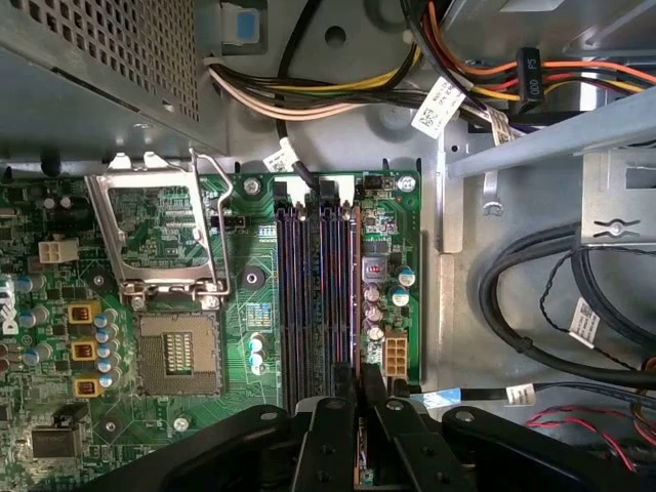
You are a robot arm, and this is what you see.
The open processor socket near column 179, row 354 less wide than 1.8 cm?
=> No
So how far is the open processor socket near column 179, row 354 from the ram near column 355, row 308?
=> 9.0 cm
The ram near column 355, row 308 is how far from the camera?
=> 18.6 cm
